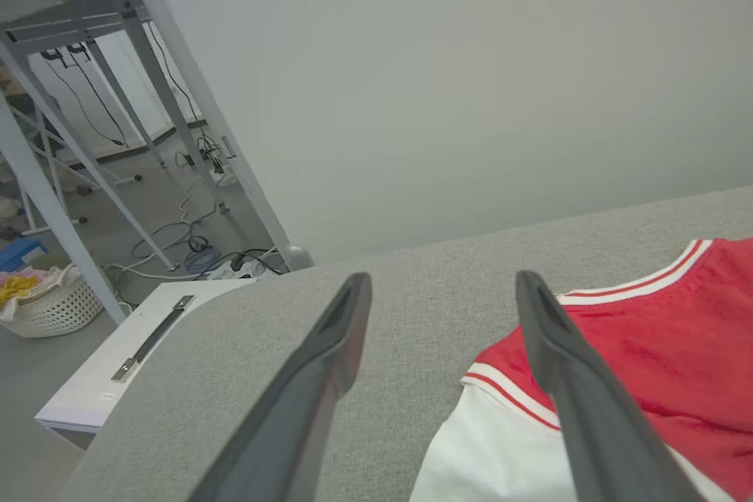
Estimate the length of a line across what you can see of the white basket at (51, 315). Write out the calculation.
Actual size ~ 12.7 cm
Edge pixels: (37, 296), (65, 333)
Apparent size = sqrt((65 - 37)**2 + (333 - 296)**2) = 46 px
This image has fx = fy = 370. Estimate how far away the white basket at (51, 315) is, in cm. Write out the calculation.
Distance from the camera = focal length * actual size / apparent size = 370 * 12.7 / 46 = 102.2 cm
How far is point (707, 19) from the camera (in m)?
0.45
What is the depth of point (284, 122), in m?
0.53
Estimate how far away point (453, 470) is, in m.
0.18
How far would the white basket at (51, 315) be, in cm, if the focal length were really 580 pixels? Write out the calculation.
Distance from the camera = focal length * actual size / apparent size = 580 * 12.7 / 46 = 160.1 cm
